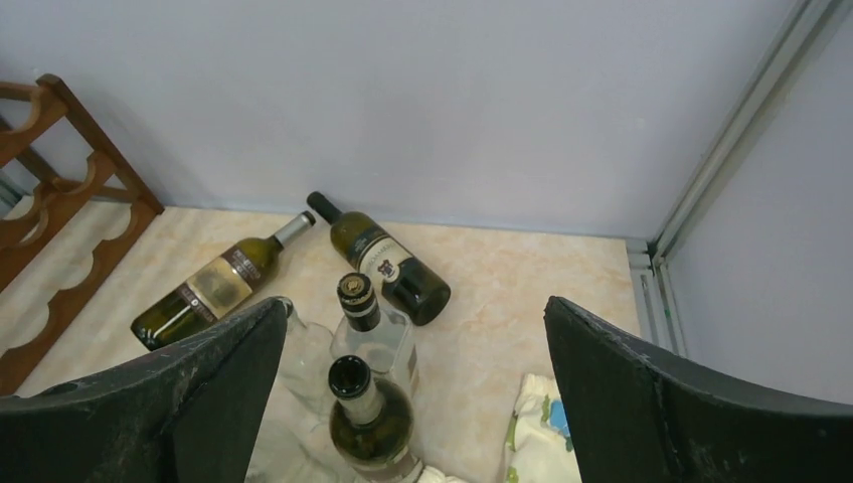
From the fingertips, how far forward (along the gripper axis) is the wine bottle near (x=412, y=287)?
Something like 25.5 cm.
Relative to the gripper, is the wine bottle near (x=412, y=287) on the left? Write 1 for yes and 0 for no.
1
